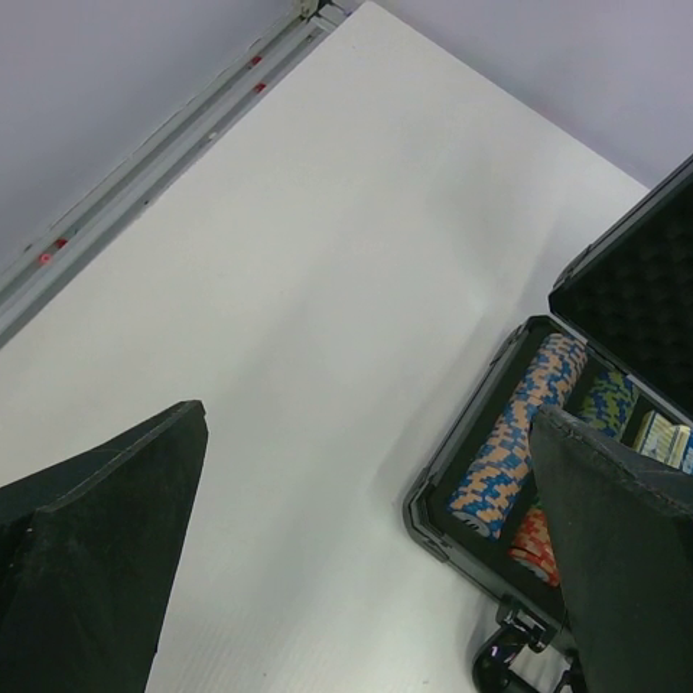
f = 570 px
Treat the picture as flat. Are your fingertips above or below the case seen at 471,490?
above

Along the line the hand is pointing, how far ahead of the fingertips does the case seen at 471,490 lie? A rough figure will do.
4 inches

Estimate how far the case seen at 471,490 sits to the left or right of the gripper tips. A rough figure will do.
right: 3 inches

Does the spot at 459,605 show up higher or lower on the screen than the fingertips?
lower

